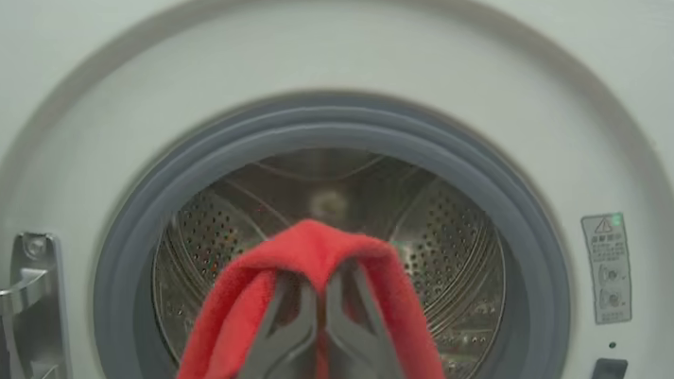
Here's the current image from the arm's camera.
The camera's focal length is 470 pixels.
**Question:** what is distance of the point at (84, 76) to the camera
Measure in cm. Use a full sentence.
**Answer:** The point at (84, 76) has a depth from the camera of 28.1 centimeters.

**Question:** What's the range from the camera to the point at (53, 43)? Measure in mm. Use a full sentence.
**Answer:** The point at (53, 43) appears at a camera distance of 271 millimeters.

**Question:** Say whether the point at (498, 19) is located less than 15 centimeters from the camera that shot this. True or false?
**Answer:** false

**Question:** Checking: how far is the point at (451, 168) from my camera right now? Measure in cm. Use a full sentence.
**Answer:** From where the picture was taken, the point at (451, 168) is about 29.5 centimeters away.

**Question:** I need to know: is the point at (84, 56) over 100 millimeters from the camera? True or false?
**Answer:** true

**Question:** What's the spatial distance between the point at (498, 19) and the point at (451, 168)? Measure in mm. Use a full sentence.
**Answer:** The vector from the point at (498, 19) to the point at (451, 168) has a length of 88 millimeters.

